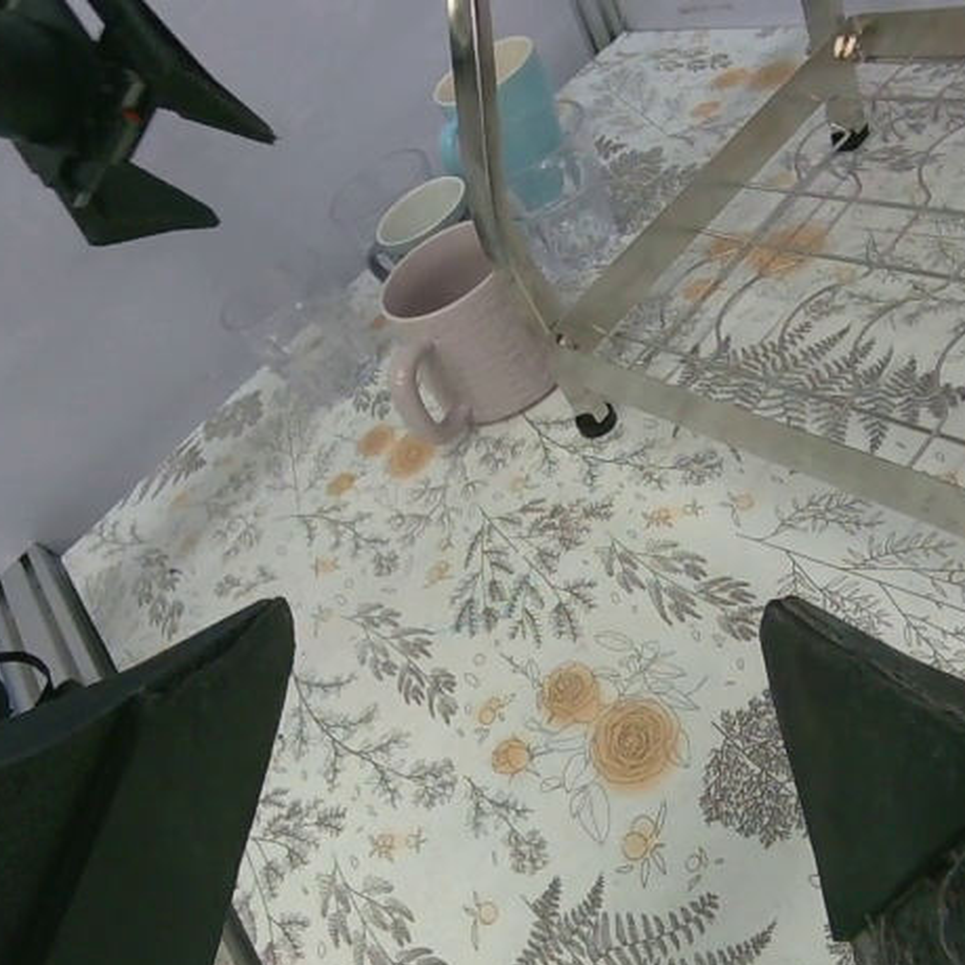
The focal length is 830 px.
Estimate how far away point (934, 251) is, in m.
0.44
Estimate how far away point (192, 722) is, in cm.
10.6
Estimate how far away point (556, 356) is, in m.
0.43
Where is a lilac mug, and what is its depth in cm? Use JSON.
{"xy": [471, 347], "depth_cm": 47.1}
